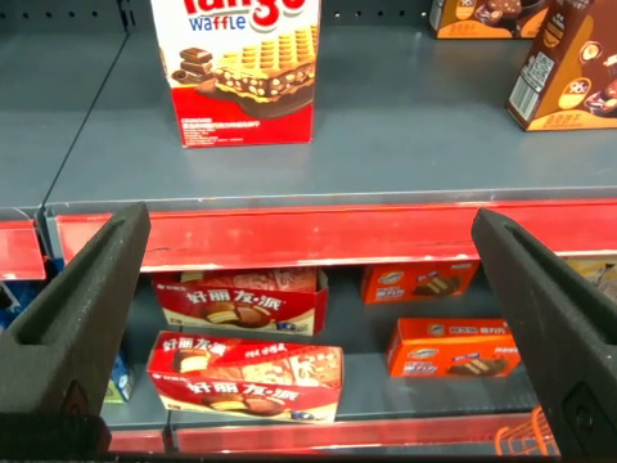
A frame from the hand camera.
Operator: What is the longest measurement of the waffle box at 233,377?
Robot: 0.226 metres
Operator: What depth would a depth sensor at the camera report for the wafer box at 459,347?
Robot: 0.546 metres
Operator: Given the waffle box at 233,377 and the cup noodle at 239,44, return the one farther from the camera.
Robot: the waffle box
